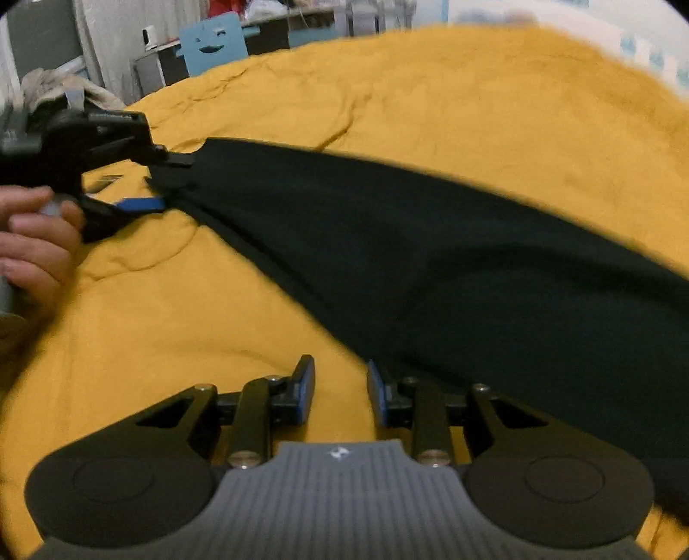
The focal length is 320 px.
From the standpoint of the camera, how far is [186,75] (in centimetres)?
152.8

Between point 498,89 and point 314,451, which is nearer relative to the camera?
point 314,451

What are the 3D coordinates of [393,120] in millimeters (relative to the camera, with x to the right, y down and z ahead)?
(68, -212, 365)

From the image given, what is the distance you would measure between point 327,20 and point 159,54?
116.0 cm

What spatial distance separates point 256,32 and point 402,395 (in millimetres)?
2416

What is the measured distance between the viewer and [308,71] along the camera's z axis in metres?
0.544

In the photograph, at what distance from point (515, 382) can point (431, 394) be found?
0.182ft

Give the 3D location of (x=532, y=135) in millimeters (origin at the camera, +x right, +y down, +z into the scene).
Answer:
(252, -202, 335)

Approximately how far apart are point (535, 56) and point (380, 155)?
1.066 meters

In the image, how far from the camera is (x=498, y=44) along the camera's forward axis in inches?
31.46

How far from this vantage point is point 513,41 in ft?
2.640

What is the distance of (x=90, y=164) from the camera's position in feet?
0.555

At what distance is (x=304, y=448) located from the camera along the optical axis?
61mm

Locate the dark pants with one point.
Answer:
(431, 259)

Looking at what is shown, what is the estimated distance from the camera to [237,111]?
0.426 meters

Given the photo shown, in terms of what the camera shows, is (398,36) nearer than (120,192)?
No

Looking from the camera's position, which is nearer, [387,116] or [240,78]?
[387,116]

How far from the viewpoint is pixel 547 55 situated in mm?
770
